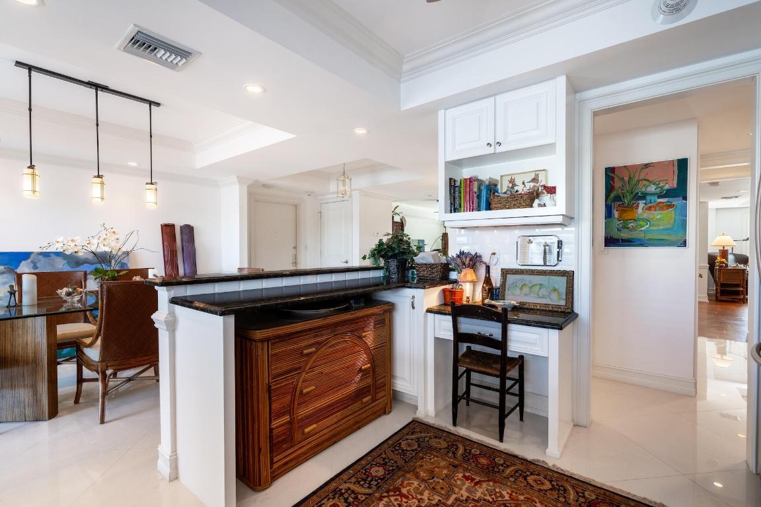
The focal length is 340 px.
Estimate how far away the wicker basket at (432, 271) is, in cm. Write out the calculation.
Edges: (416, 271), (449, 270)
Actual size ≈ 27.9 cm
Apparent size = √((449 − 416)² + (271 − 270)²) = 33 px
Distance = focal length × actual size ÷ apparent size = 340 × 27.9 ÷ 33 = 287.5 cm
